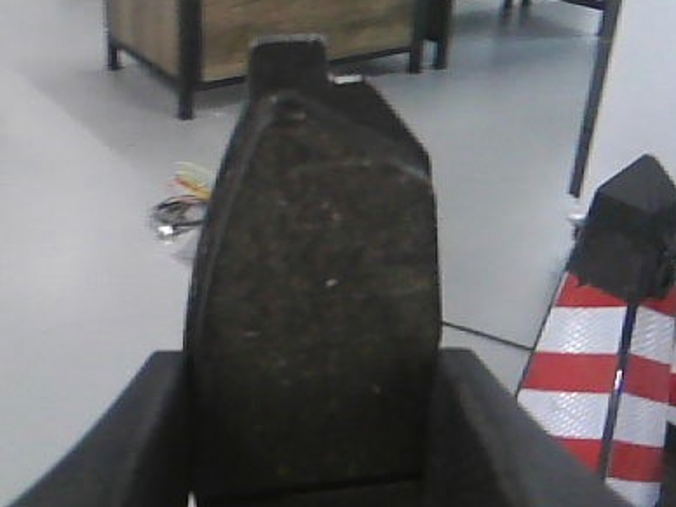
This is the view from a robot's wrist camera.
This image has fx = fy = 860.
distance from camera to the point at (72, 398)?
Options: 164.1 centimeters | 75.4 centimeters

164.1 centimeters

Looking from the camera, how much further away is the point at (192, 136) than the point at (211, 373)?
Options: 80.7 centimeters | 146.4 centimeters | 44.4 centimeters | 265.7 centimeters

265.7 centimeters

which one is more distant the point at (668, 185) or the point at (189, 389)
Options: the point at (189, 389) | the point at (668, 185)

the point at (668, 185)

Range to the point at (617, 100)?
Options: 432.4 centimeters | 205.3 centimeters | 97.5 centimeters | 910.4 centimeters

205.3 centimeters

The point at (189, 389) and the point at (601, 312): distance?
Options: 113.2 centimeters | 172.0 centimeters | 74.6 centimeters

113.2 centimeters

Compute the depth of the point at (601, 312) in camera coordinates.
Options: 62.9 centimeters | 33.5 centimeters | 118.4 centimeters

118.4 centimeters

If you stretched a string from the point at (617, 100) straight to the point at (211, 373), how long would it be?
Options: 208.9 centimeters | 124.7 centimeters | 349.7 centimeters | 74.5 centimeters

208.9 centimeters

